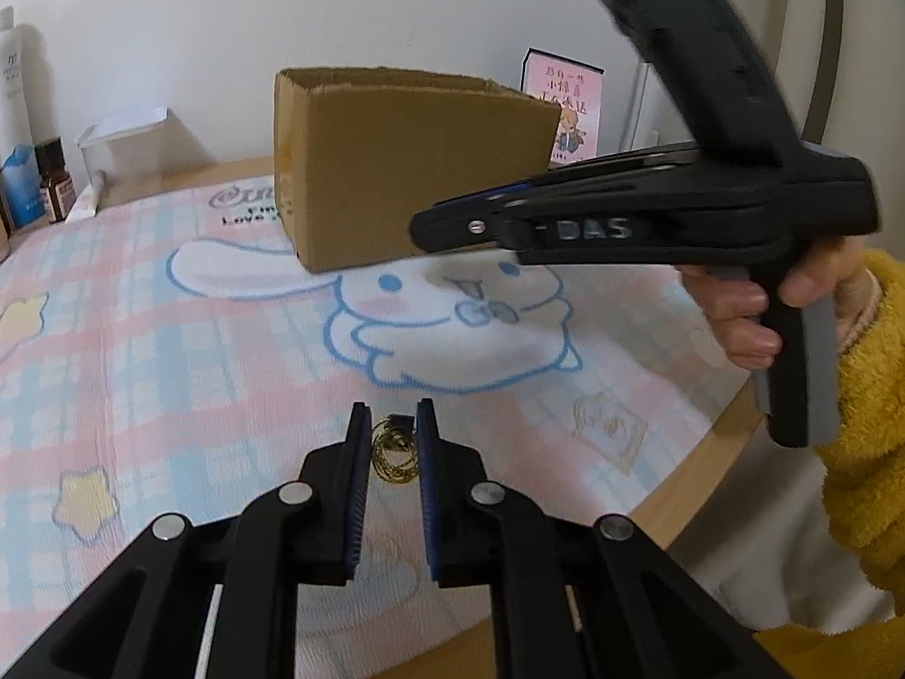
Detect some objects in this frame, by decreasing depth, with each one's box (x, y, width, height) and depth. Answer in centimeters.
1. pink book: [522, 48, 81, 118], 43.0 cm
2. clear plastic box: [76, 107, 92, 80], 34.7 cm
3. brown cardboard box: [274, 68, 285, 204], 21.2 cm

